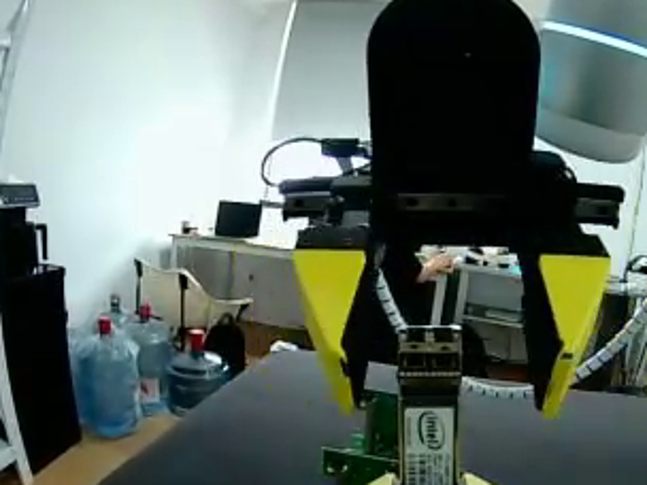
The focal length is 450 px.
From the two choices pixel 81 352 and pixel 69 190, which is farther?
pixel 69 190

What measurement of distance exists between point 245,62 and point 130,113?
132.8cm

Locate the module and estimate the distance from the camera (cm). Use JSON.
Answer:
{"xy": [428, 430], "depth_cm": 10.0}

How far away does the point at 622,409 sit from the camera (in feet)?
1.769

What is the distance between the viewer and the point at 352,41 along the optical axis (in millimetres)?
3124

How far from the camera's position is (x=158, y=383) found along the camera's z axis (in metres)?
1.883

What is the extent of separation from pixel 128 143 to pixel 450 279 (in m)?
2.073

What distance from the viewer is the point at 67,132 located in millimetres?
1915

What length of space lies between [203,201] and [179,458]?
2.922 m

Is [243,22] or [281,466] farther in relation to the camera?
[243,22]

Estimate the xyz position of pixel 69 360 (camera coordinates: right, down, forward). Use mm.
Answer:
(-1044, 411, 1546)

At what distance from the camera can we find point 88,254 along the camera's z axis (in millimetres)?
2173

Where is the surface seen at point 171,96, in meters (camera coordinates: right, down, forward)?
(-0.996, -0.933, 2.644)

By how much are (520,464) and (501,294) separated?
2444mm

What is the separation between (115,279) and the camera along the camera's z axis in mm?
2399

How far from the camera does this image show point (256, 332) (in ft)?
10.860

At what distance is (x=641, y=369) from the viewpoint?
2008 mm

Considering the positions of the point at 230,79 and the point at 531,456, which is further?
the point at 230,79
